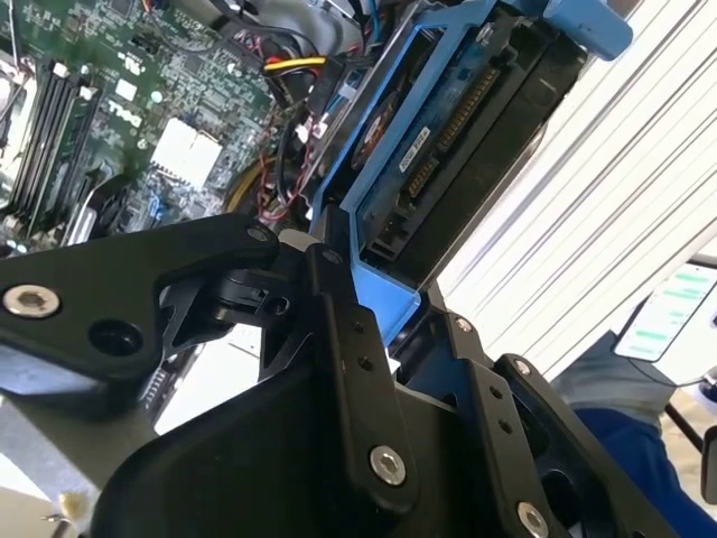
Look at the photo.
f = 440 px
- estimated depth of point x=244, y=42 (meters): 0.32
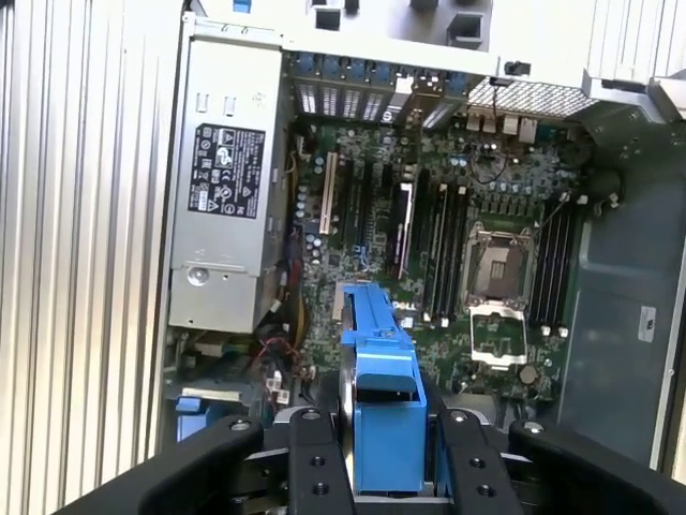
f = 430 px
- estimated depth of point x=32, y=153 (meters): 0.46
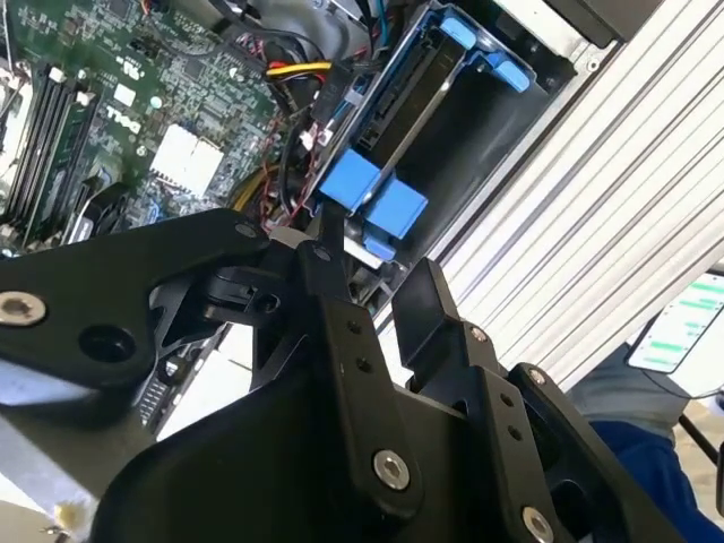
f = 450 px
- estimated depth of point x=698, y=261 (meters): 0.42
